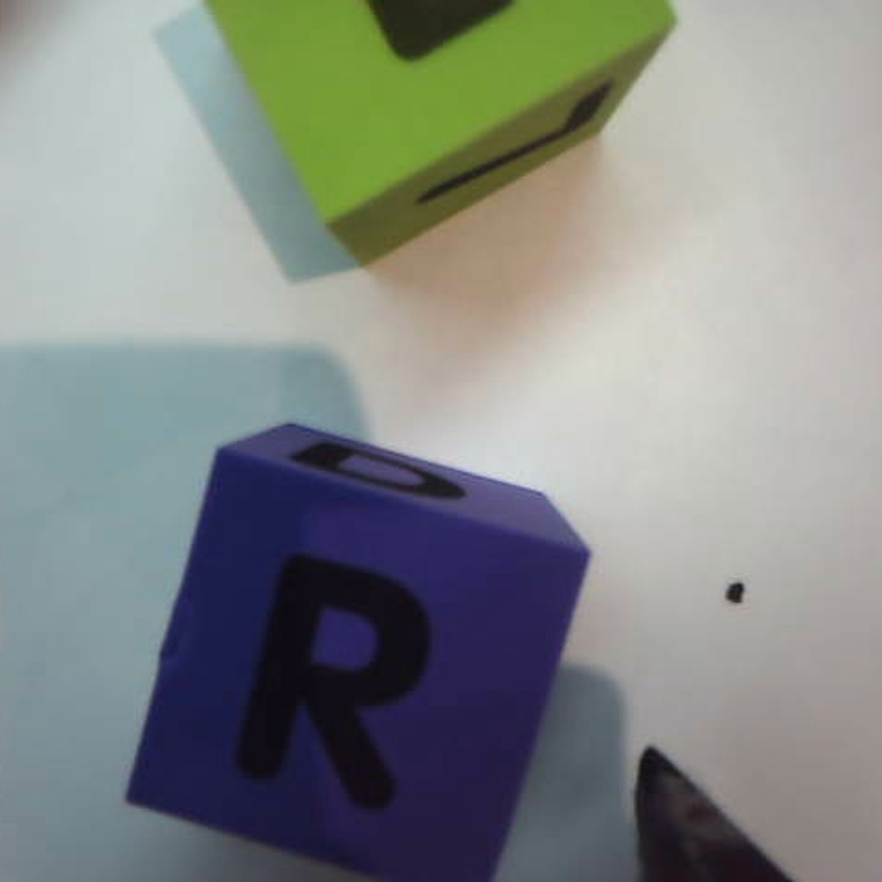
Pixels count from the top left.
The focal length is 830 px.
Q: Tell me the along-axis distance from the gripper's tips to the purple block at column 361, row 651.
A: 21 mm
